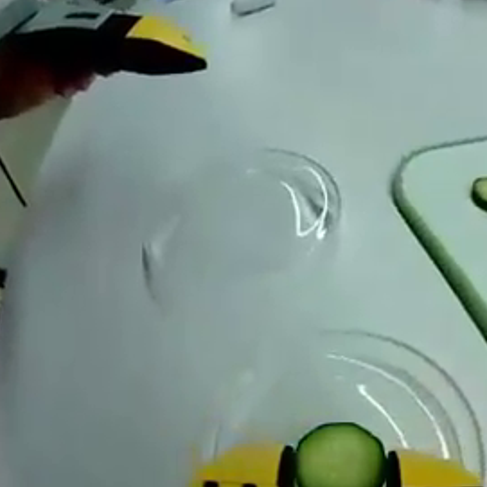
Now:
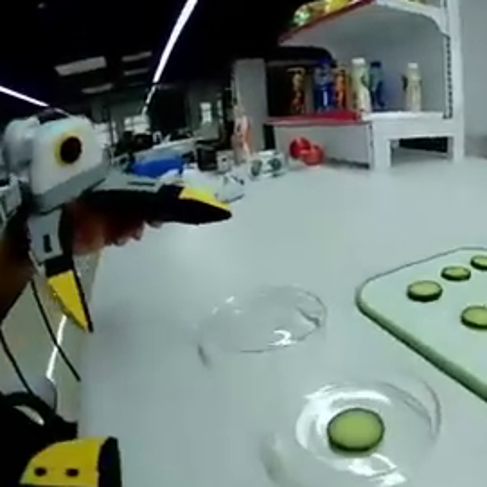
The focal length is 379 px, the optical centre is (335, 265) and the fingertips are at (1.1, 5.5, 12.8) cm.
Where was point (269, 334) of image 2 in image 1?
[253, 234]
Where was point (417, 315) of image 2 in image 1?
[482, 241]
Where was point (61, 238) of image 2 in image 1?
out of view
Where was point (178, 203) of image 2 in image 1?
[128, 45]
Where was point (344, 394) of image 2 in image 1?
[336, 379]
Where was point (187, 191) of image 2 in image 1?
[142, 25]
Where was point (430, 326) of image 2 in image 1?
out of view
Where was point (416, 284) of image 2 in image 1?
[485, 180]
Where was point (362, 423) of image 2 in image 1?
[351, 456]
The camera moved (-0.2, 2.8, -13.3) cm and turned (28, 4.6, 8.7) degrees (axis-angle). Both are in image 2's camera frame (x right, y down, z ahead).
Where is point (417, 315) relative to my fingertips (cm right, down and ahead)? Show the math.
In image 1: (482, 241)
Lens distortion: small
Without the rotation = (482, 241) rotated by (-28, -4.6, -8.7) degrees = (467, 412)
Disparity in y = 412 - 315 = 97 px
Pixels from centre = 412 - 265 = 147 px
Depth = (focal length × move down - pixels from centre × move ahead) / disparity = (379 × 2.8 - 147 × (-13.3)) / 97 = (1061.2 - (-1955.1)) / 97 = 3016.3 / 97 = 31.1 cm
Right of the camera ≈ 6.9 cm
Down from the camera ≈ 4.2 cm
Offset = (right, down, depth) - fingertips = (6.9, 4.2, 31.1) - (1.1, 5.5, 12.8) = (5.8, -1.3, 18.3) cm
If I closed now, would that point be between the fingertips? no
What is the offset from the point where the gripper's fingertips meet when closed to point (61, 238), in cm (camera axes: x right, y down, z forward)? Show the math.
In image 1: out of view, so can't triangulate
Depth ≈ 23.6 cm
Right of the camera ≈ -21.1 cm
Down from the camera ≈ -2.1 cm
Offset = (right, down, depth) - fingertips = (-21.1, -2.1, 23.6) - (1.1, 5.5, 12.8) = (-22.2, -7.6, 10.8) cm
If I closed now, would that point be between the fingertips? no
